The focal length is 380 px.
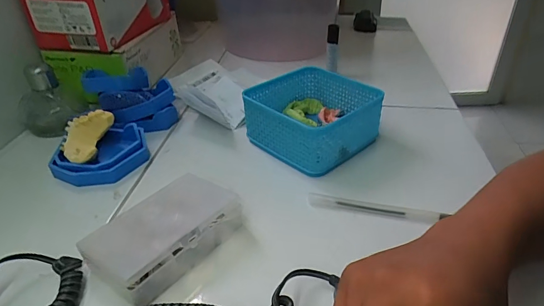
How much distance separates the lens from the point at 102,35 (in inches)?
20.03

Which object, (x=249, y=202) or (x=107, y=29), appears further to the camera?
(x=107, y=29)

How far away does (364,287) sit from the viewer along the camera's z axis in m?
0.189

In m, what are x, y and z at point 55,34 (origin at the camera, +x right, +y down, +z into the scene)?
(-0.273, -0.151, 0.516)

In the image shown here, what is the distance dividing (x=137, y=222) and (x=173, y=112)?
0.756 ft

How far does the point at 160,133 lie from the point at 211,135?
0.067 meters

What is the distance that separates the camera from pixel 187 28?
80.0cm

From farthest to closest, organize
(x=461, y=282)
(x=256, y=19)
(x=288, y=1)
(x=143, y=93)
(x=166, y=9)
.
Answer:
(x=256, y=19), (x=288, y=1), (x=166, y=9), (x=143, y=93), (x=461, y=282)

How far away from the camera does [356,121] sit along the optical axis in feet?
1.351

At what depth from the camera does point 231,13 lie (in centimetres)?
92.9

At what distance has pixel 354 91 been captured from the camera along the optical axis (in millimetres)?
479

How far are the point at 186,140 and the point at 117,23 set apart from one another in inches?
7.24

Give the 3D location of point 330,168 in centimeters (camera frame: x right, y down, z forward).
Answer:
(6.6, 1.7, 41.7)

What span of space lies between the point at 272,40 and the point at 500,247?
3.030 feet

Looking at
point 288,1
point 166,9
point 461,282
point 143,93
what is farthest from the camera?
point 288,1

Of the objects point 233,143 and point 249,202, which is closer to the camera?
point 249,202

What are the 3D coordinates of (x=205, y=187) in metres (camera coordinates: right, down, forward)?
(-0.064, 0.034, 0.372)

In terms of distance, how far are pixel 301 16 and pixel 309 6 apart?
6.6 cm

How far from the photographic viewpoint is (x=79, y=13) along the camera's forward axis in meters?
0.492

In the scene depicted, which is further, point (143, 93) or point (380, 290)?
point (143, 93)

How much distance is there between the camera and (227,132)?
0.502m

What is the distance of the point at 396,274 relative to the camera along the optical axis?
0.178 m

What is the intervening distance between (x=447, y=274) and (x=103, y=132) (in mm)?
392
